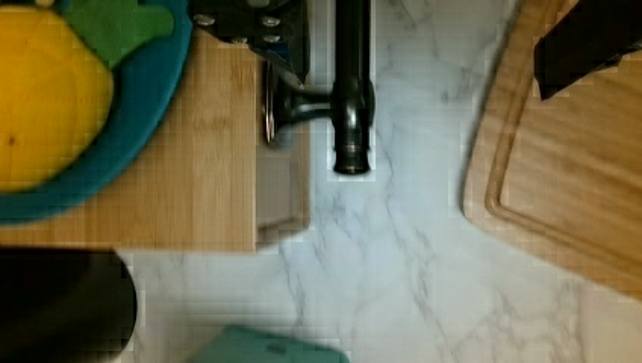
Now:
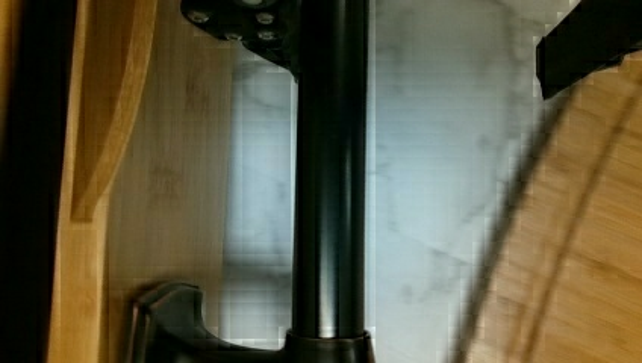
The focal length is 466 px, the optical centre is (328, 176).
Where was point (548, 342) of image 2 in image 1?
[528, 114]
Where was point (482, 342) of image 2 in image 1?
[487, 116]
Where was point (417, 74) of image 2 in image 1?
out of view
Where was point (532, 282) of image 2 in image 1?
[519, 79]
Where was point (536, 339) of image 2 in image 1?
[521, 113]
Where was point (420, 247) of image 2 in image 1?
[452, 69]
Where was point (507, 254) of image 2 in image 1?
[505, 64]
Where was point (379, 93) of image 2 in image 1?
out of view
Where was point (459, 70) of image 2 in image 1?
out of view
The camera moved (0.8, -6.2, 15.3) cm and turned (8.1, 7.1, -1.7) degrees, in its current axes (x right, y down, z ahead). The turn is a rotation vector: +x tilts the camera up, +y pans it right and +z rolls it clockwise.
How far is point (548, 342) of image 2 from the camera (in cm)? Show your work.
Match in image 1: (528, 114)
Lens distortion: small
Without the rotation = (528, 114) rotated by (-8.1, -7.1, 1.7) degrees = (462, 186)
Parallax in y = 186 - 342 = -156 px
Pixels from centre = 186 - 176 = 10 px
Depth = (focal length × move down - pixels from centre × move ahead) / parallax = (466 × (-6.2) - 10 × 15.3) / (-156) = (-2889.2 - 153) / (-156) = -3042.2 / (-156) = 19.5 cm
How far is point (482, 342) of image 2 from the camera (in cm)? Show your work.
Match in image 1: (487, 116)
Lens distortion: small
Without the rotation = (487, 116) rotated by (-8.1, -7.1, 1.7) degrees = (425, 187)
Parallax in y = 187 - 342 = -155 px
Pixels from centre = 187 - 176 = 11 px
Depth = (focal length × move down - pixels from centre × move ahead) / parallax = (466 × (-6.2) - 11 × 15.3) / (-155) = (-2889.2 - 168.3) / (-155) = -3057.5 / (-155) = 19.7 cm
